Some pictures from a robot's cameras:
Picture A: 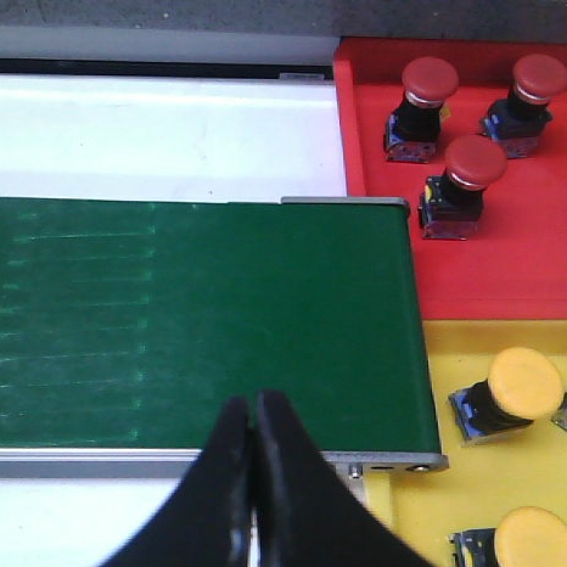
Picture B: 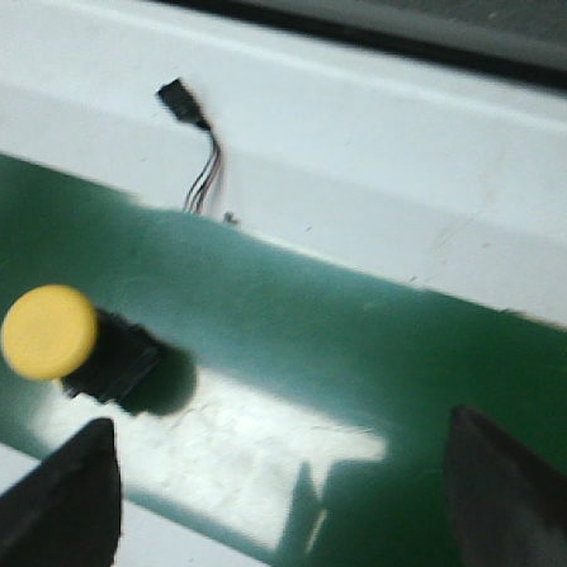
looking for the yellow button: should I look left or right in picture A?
right
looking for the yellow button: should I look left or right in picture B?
left
